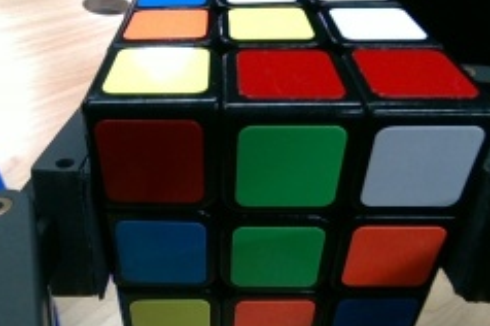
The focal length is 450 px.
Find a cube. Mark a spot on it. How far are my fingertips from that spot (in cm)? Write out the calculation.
Where the fingertips would meet: pixel (255, 123), depth ≈ 11.2 cm
Cube: pixel (285, 168), depth ≈ 7.1 cm
Ahead = object depth − fingertip depth = 7.1 − 11.2 = -4.1 cm
Right of the fingertips ≈ 0.1 cm
Down from the fingertips ≈ 0.6 cm
Distance = √(ahead² + right² + down²) = √((-4.1)² + 0.1² + 0.6²) = 4.1 cm
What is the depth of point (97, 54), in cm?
39.0
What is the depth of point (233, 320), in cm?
9.0
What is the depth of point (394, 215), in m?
0.075
